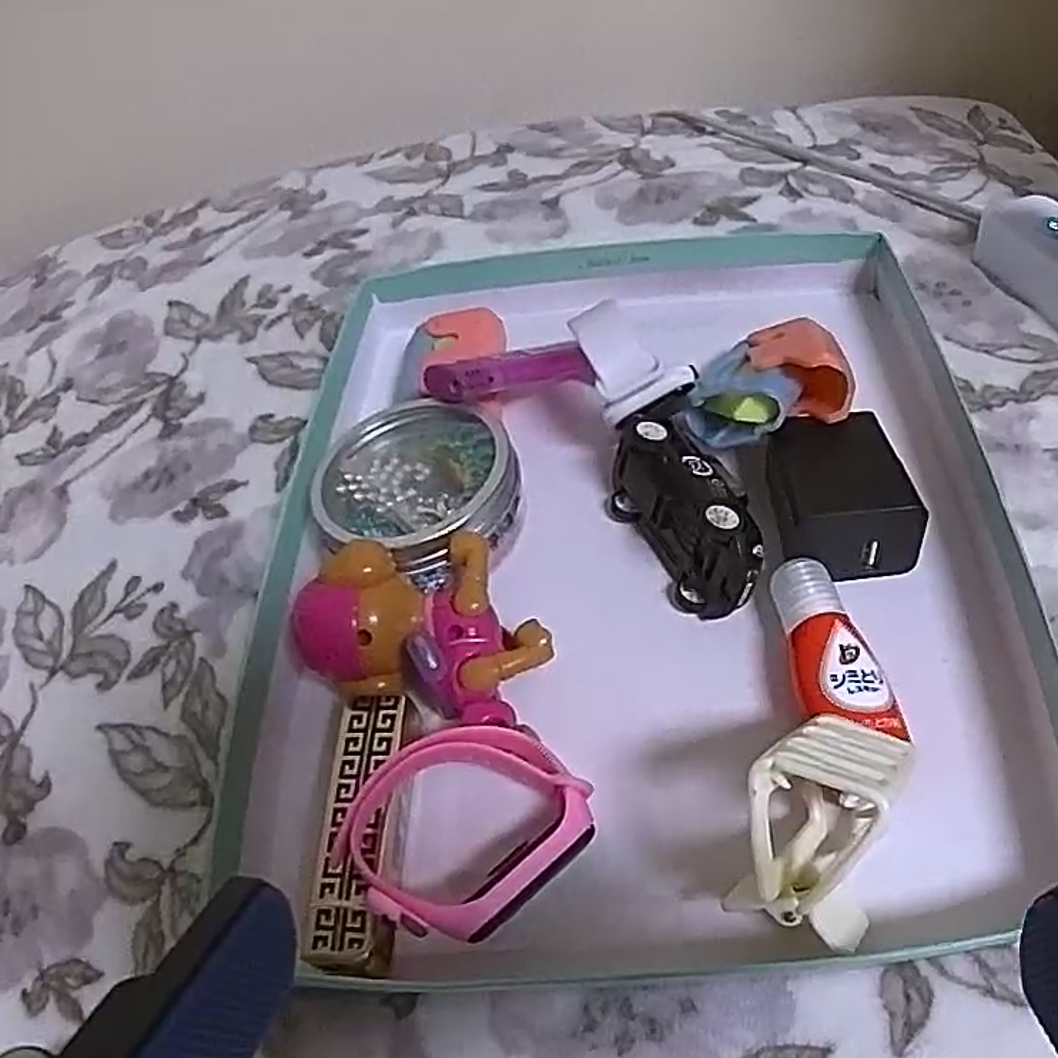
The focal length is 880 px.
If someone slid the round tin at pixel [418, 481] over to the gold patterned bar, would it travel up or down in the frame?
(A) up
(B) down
(B) down
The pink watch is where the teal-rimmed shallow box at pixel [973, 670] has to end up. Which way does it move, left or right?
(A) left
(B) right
(A) left
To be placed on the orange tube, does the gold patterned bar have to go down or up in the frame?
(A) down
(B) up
(B) up
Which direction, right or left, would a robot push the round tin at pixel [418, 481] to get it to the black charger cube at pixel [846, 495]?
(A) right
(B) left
(A) right
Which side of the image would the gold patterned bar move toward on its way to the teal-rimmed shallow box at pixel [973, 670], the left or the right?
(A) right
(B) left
(A) right
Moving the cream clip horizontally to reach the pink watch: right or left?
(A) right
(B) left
(B) left
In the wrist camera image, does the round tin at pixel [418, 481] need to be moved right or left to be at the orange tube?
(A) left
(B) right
(B) right
